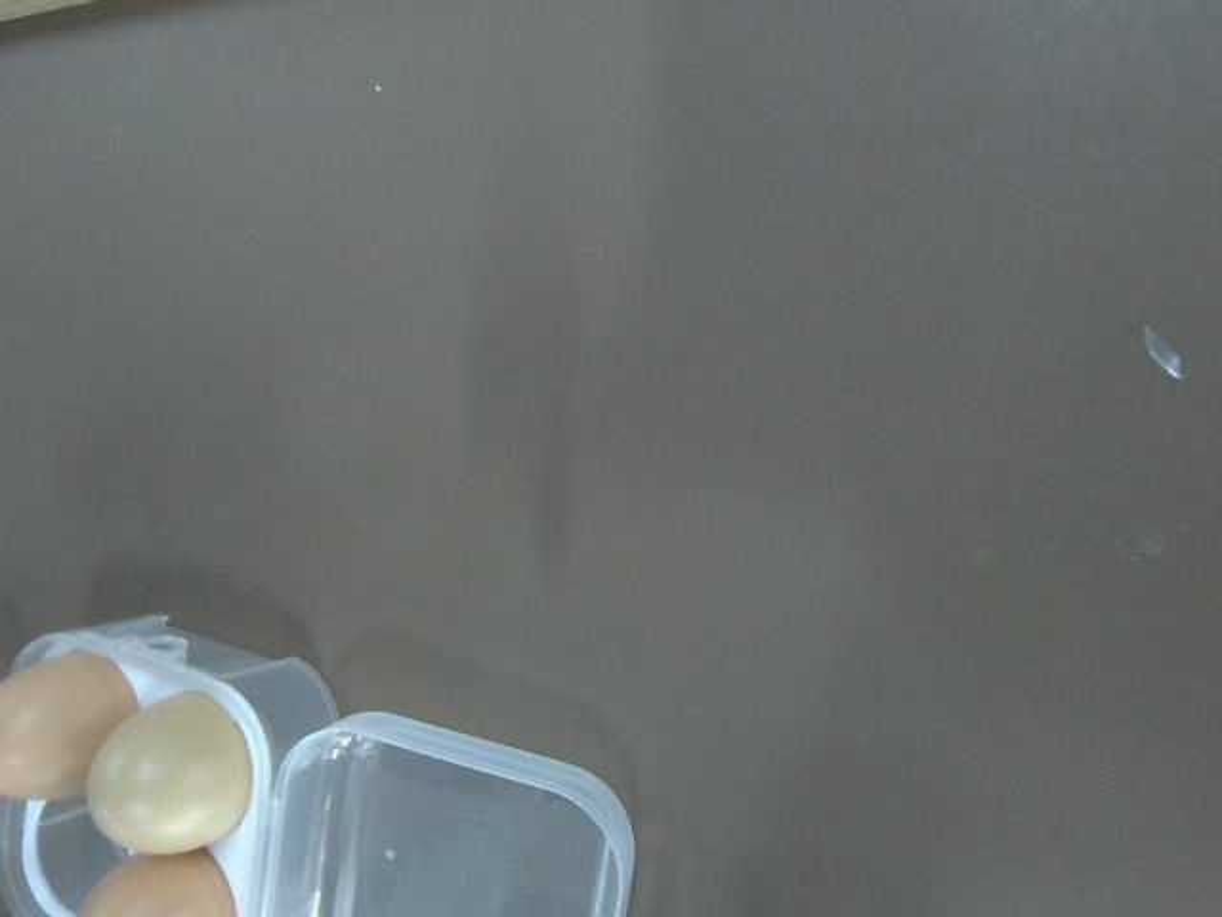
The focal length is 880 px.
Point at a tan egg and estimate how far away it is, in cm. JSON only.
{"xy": [167, 791], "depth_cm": 23.9}
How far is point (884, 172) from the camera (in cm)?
21.4
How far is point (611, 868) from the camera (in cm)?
24.6
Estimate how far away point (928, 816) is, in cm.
22.0
